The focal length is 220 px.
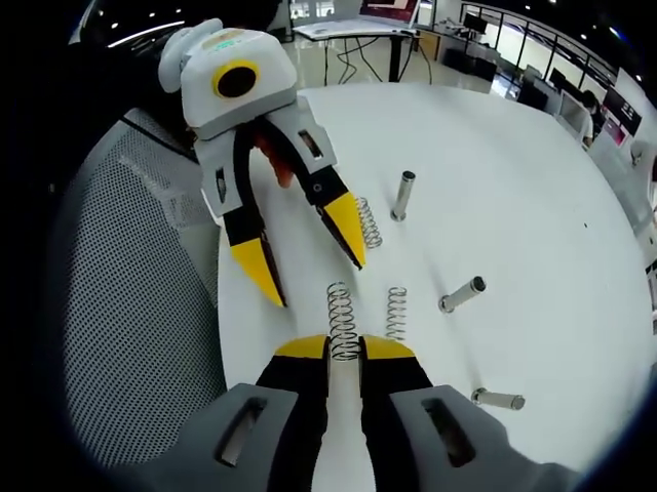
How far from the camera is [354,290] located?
0.18 metres

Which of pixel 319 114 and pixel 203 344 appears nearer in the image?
pixel 203 344

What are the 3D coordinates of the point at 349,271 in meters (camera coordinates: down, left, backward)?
(0.026, -0.011, -0.193)

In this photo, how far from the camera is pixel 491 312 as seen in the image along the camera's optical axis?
0.16 meters

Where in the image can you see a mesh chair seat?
[134,309]

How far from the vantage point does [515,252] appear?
7.54 inches

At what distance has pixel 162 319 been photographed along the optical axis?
141 millimetres

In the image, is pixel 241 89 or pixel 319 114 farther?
pixel 319 114

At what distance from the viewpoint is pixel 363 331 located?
16.5 cm

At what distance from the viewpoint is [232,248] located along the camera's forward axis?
125 mm

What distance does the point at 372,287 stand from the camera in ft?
0.61

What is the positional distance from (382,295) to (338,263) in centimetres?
4.9

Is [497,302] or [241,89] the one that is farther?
[497,302]

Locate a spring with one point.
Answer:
[343,313]

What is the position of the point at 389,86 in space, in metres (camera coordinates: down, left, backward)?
(-0.378, -0.127, -0.417)

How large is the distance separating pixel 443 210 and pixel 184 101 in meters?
0.26

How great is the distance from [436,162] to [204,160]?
27.7cm

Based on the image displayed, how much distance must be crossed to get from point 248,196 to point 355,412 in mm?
180

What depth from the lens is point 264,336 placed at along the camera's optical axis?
165 millimetres
